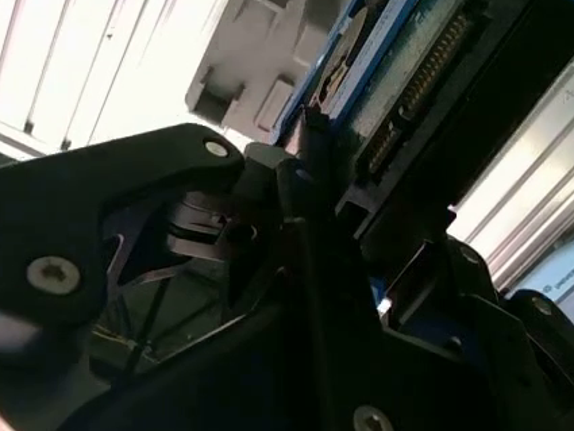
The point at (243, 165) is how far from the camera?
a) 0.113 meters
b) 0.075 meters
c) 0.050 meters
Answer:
a)
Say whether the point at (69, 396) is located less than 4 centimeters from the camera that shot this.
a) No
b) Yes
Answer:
a)
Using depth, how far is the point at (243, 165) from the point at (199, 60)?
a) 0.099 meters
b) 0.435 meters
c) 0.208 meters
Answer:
b)
